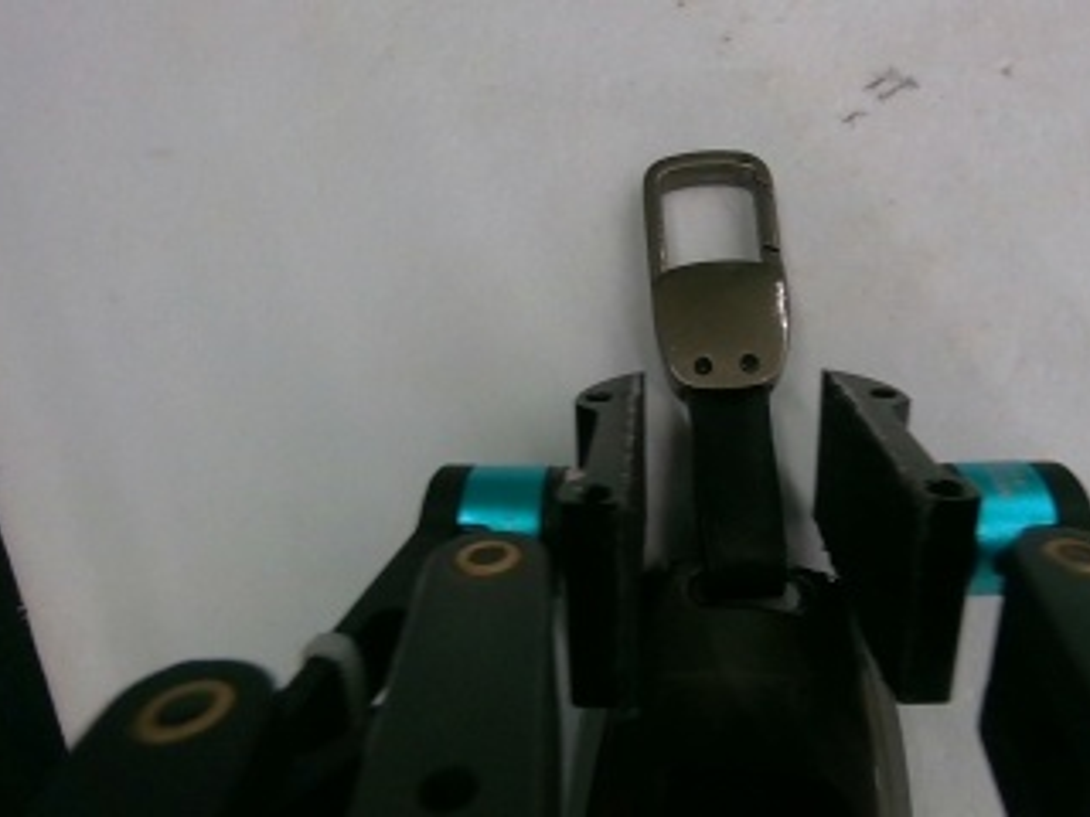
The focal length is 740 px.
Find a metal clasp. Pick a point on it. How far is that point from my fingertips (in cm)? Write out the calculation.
Where the fingertips would meet: pixel (714, 450), depth ≈ 11.2 cm
Metal clasp: pixel (720, 297), depth ≈ 11.1 cm
Ahead = object depth − fingertip depth = 11.1 − 11.2 = -0.1 cm
Right of the fingertips ≈ 0.1 cm
Down from the fingertips ≈ -2.3 cm
Total distance = √(ahead² + right² + down²) = √((-0.1)² + 0.1² + (-2.3)²) = 2.3 cm
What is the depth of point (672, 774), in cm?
7.1
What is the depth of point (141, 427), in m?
0.117
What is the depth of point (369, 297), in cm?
12.2
